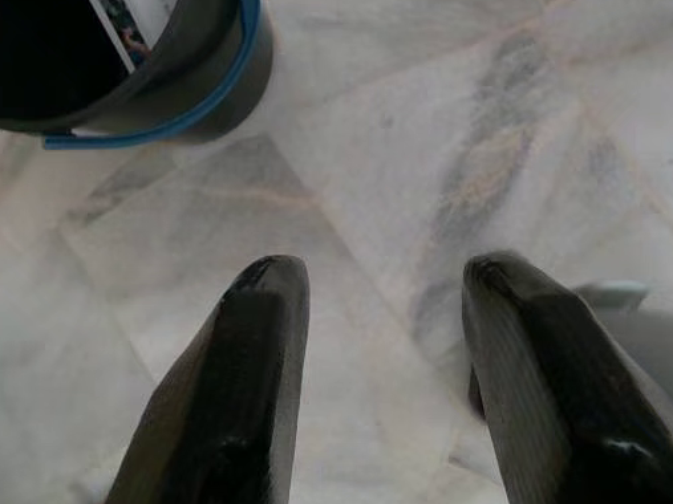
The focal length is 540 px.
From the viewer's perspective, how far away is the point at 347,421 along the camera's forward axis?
69.3cm

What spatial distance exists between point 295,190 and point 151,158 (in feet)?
0.69

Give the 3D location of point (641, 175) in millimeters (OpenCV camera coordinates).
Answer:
(345, -86, 601)

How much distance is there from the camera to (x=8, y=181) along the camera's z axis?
31.45 inches

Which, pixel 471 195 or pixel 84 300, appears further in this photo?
pixel 84 300

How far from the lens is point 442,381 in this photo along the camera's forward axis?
66.3cm

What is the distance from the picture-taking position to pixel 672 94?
592mm

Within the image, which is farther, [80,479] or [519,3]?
[80,479]

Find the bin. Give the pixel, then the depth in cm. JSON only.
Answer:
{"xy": [217, 36], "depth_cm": 49.1}

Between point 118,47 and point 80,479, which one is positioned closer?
point 118,47

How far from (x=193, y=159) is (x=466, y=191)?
36.1 centimetres

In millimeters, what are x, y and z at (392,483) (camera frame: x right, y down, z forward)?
(70, 289, 684)

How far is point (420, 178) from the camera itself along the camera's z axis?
65.5cm

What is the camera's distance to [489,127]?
633mm

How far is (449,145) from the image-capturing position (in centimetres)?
64.5

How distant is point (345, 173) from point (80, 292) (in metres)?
0.42

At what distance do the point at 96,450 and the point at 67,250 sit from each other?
29.4cm

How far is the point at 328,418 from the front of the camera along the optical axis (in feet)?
2.29
